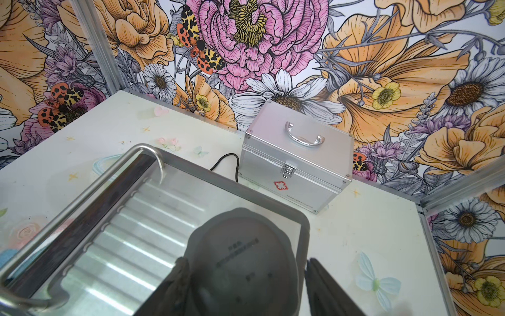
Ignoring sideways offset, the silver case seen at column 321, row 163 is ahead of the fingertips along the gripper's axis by 11.7 inches.
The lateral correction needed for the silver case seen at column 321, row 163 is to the right.
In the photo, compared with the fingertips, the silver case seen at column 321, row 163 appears higher.
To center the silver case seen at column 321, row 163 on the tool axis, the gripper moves 6.5 inches to the right and 3.5 inches down.
